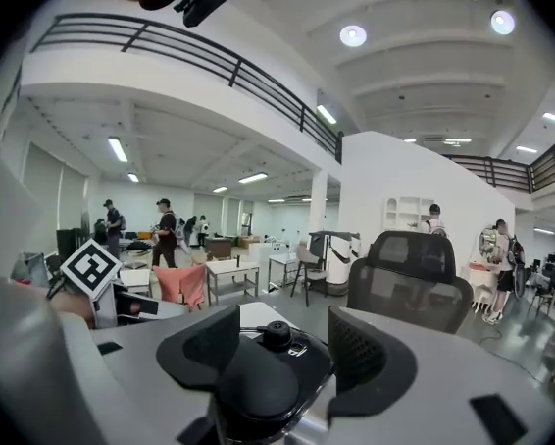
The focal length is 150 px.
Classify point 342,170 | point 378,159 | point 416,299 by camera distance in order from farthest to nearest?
point 342,170 > point 378,159 > point 416,299

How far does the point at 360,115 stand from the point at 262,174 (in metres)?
4.877

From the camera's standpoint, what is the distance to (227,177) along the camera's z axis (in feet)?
16.237

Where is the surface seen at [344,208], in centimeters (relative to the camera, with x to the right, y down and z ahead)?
(166.2, -35.8, 349.0)

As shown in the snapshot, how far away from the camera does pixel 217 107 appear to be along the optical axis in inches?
59.28

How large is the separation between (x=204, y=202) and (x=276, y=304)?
581.3 cm

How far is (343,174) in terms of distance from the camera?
3.593 meters

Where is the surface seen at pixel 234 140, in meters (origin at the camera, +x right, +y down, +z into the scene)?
(-0.829, -1.582, 2.675)

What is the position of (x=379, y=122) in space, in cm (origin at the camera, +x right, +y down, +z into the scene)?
(427.1, -436.2, 493.4)

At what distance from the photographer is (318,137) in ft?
11.269

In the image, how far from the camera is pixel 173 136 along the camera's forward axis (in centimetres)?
235.2

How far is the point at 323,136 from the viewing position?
354.6cm

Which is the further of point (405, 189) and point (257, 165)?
point (257, 165)

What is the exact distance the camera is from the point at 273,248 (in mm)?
5525

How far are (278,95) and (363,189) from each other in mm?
2683

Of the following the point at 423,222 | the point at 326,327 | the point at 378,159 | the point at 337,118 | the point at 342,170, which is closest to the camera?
the point at 326,327

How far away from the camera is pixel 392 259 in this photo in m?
0.505

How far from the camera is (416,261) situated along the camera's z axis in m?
0.432

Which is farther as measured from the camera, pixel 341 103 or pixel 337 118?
pixel 337 118

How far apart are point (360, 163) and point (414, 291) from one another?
3652mm

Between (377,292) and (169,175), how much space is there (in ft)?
20.018

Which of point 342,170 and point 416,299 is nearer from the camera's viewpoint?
point 416,299

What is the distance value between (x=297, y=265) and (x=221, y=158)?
300.8 centimetres
